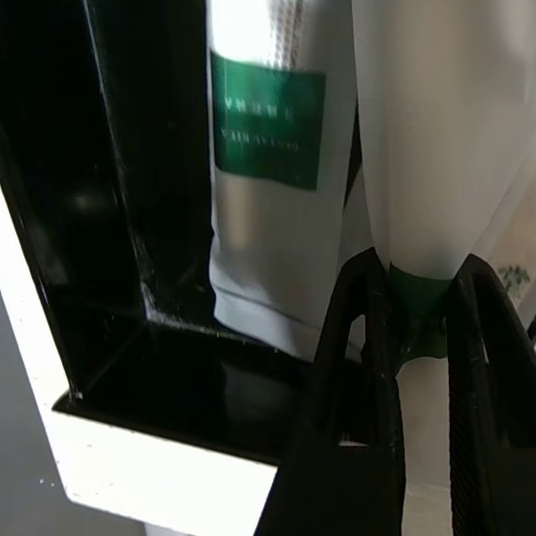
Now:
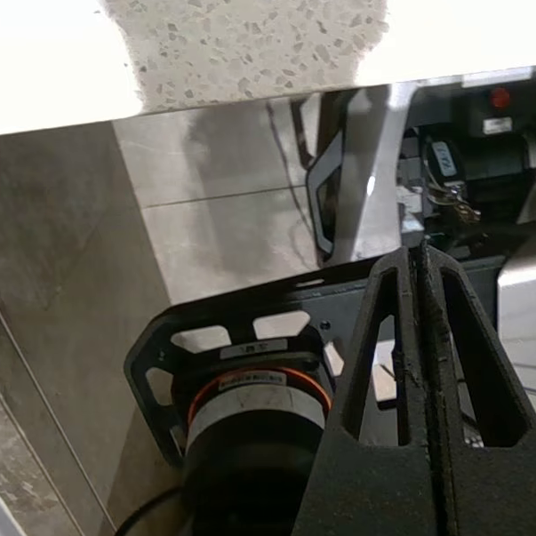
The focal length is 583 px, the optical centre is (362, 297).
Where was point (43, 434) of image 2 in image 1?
hidden
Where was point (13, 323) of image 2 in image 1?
hidden
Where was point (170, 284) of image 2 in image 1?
hidden
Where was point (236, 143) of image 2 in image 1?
hidden
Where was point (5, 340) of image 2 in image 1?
hidden
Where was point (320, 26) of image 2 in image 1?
out of view
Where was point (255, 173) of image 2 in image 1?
hidden
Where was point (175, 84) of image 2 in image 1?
out of view
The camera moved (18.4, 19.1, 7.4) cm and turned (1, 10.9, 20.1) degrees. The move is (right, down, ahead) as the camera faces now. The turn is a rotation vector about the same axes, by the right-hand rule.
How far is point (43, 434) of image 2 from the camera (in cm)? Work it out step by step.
Same point in image 1: hidden, so can't triangulate
Estimated depth ≈ 66.6 cm
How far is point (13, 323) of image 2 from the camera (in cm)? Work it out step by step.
Same point in image 1: hidden, so can't triangulate
Estimated depth ≈ 64.1 cm
